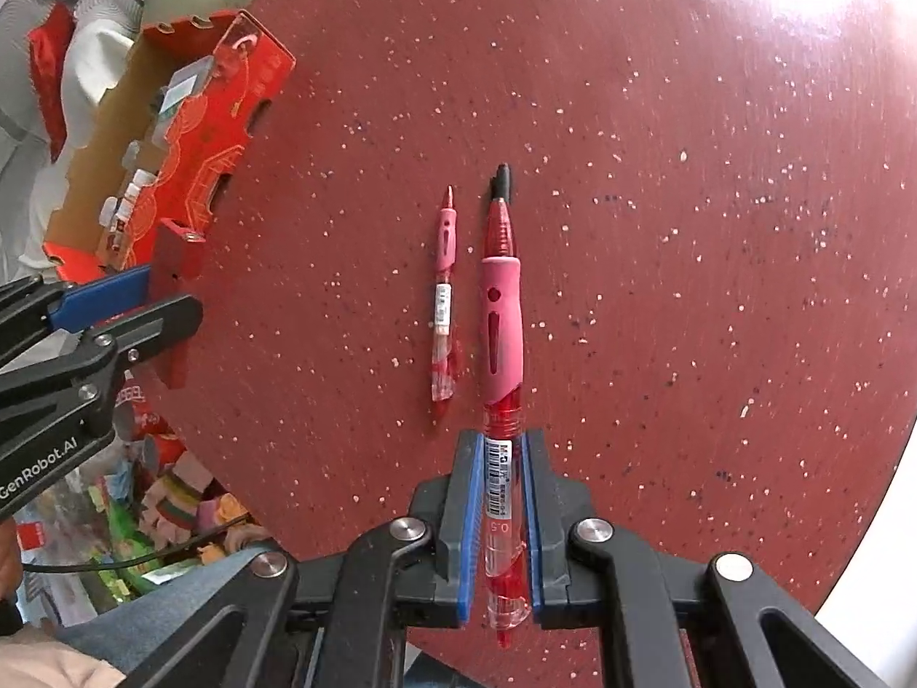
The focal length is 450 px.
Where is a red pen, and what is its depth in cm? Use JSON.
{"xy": [447, 218], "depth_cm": 27.3}
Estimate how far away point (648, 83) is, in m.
0.253
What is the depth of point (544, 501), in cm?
8.8
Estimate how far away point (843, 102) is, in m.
0.219
